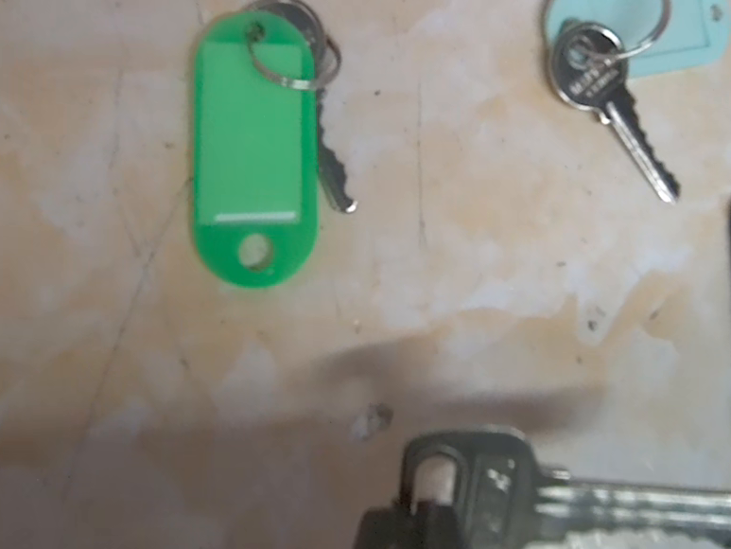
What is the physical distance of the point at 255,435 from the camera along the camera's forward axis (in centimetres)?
11.7

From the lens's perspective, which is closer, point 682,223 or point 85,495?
point 85,495

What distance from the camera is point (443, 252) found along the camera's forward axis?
0.12 m

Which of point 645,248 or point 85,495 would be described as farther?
point 645,248

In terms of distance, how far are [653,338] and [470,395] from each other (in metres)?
0.04

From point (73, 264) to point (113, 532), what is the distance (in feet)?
0.14

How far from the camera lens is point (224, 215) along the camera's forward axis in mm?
116

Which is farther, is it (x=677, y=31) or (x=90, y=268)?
(x=677, y=31)

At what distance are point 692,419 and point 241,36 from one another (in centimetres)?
11.6

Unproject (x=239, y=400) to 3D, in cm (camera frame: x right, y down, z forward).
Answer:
(-2.1, 2.0, 11.6)

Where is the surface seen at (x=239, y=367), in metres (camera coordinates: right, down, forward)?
(-0.021, 0.014, 0.117)

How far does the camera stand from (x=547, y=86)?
0.13 metres

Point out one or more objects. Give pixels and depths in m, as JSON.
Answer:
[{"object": "bare silver key", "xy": [480, 490], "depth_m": 0.103}]

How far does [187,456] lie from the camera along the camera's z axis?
114 millimetres

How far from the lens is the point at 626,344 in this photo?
5.16 inches

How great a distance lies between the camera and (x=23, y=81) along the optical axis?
113 mm

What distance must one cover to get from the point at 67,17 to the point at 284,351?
7.0 cm

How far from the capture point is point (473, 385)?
0.408ft
